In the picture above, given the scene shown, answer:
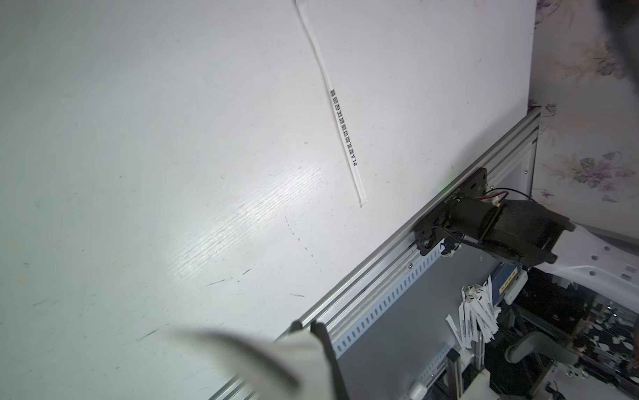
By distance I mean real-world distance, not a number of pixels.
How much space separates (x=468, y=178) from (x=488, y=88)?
149mm

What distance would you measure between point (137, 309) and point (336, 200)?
23.5 centimetres

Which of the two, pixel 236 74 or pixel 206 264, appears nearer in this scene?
pixel 236 74

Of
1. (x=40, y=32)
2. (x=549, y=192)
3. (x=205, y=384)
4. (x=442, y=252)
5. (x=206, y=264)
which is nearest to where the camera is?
(x=40, y=32)

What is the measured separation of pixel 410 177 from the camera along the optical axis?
373mm

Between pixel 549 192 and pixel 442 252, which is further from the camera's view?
pixel 549 192

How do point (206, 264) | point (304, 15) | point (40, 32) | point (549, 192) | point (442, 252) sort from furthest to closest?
point (549, 192) → point (442, 252) → point (206, 264) → point (304, 15) → point (40, 32)

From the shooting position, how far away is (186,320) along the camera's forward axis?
0.822 feet

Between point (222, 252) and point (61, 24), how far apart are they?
19.7 centimetres

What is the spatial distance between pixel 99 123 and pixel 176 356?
0.232 meters

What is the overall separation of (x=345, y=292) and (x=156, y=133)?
0.315 m

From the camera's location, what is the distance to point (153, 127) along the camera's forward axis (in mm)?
187

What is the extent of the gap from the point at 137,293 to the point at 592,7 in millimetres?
774

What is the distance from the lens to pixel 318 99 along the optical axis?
0.255m

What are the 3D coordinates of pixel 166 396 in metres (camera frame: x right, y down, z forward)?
(-0.175, 0.210, 0.265)

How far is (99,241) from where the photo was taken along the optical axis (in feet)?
0.626

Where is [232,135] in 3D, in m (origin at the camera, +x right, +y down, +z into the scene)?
(-0.082, -0.056, 0.220)

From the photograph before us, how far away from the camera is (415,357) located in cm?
58.2

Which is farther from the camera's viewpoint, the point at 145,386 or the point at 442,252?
the point at 442,252

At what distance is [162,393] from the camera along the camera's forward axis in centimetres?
26.1

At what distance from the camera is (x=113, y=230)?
0.194 meters

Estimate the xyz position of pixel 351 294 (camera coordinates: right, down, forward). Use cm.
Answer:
(5.2, 14.3, 38.3)

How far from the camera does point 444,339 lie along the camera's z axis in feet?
2.105
